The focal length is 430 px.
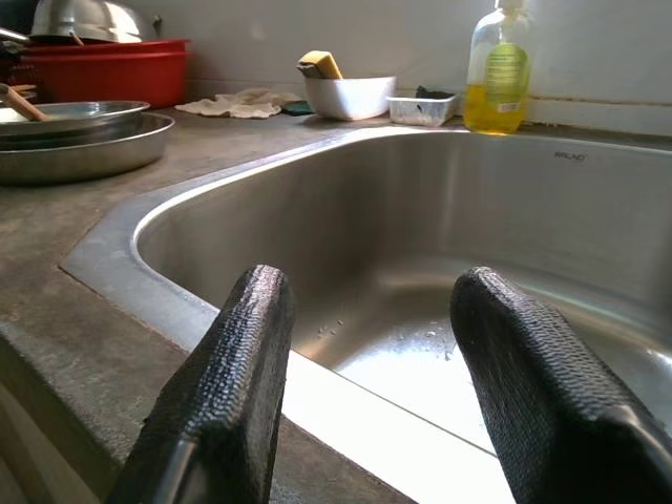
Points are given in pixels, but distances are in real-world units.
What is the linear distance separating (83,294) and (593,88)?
530mm

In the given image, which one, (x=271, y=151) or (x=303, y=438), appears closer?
(x=303, y=438)

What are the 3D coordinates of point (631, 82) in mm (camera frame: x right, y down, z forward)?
(317, -177, 452)

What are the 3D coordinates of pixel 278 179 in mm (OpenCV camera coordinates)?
(-51, -64, 394)

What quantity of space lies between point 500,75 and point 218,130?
0.345 metres

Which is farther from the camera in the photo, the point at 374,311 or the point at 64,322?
the point at 374,311

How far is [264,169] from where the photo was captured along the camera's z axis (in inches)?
14.95

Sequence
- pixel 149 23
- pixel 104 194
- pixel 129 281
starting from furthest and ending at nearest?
1. pixel 149 23
2. pixel 104 194
3. pixel 129 281

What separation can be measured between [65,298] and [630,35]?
54.8 cm

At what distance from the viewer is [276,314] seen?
0.265 ft

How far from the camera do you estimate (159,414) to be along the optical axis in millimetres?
60

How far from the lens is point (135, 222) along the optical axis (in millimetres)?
269

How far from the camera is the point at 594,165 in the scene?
44.4 cm

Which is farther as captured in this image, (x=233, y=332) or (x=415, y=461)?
(x=415, y=461)

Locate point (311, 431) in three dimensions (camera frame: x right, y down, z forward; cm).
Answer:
(-0.6, 5.1, 11.9)

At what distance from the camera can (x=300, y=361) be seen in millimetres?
147

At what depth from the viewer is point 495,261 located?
1.756 ft

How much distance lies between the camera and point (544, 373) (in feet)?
0.208

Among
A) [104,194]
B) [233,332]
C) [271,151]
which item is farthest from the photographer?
[271,151]

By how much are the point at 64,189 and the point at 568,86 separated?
52.4cm

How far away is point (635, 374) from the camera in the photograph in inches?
15.79

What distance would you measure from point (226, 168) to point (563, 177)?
0.358 m

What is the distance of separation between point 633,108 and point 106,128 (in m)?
0.524
